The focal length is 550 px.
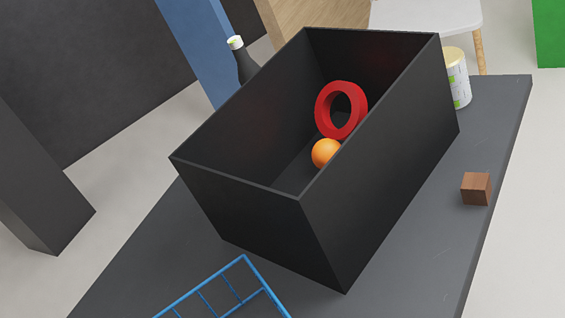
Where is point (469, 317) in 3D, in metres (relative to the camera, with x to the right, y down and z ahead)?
(0.566, 0.478, 1.656)

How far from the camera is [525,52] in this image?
2.504 m

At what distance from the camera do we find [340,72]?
1130mm

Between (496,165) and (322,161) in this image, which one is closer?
(496,165)

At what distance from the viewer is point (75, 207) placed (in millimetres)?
2703

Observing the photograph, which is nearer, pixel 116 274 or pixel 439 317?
pixel 439 317

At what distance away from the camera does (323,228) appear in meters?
0.783

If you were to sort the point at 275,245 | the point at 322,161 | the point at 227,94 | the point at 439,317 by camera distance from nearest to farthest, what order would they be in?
the point at 439,317 < the point at 275,245 < the point at 322,161 < the point at 227,94

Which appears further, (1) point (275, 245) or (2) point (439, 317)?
(1) point (275, 245)

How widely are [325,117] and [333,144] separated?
2.63 inches

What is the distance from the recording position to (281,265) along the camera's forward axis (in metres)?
0.951

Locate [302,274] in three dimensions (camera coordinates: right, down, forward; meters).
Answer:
(0.034, 0.192, 0.913)

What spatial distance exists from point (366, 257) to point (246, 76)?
50.4 centimetres

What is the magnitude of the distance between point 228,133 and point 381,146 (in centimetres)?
30.1

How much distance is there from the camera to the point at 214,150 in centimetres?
99.4

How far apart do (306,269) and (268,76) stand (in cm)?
38.5

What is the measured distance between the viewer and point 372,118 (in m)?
0.817

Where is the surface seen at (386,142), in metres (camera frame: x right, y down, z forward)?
(0.164, -0.026, 0.860)

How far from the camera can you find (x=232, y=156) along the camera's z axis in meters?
1.031

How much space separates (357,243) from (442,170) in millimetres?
242

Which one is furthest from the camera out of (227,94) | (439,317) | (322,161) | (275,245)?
(227,94)

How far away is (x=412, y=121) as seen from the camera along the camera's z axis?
90.5 centimetres

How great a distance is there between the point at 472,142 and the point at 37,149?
211.4cm
